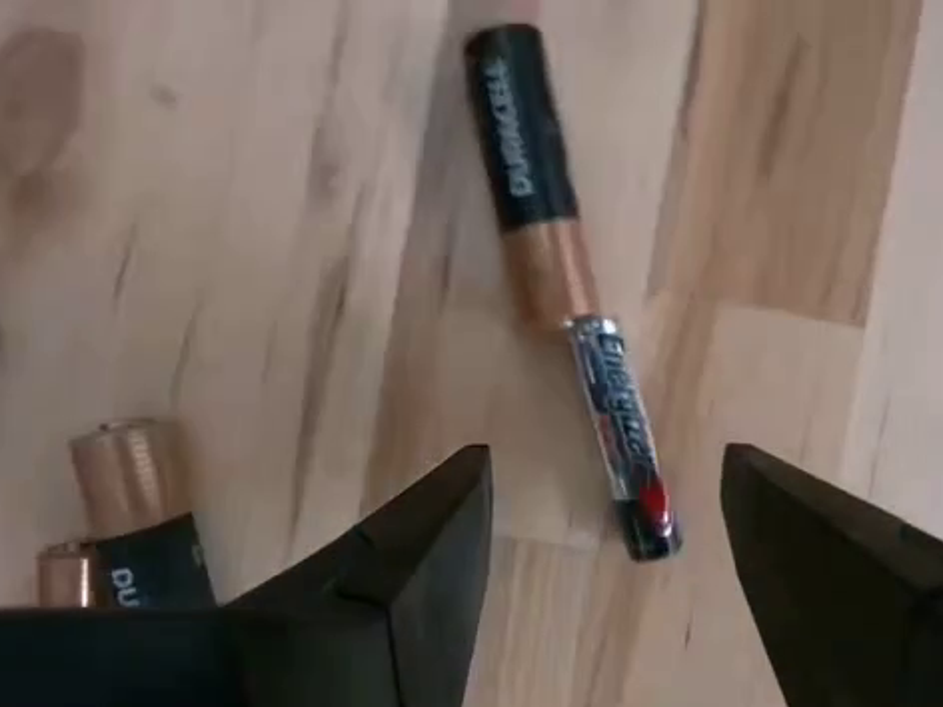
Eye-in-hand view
To face the black-and-copper battery seen at (506, 58) head-on, the arm should shift in its camera frame up.
Along the gripper's pointing direction, the black-and-copper battery seen at (506, 58) lies ahead of the fingertips by 0.9 inches.
Taken left-right from the claw, the black-and-copper battery seen at (506, 58) is located 0.8 inches to the left.
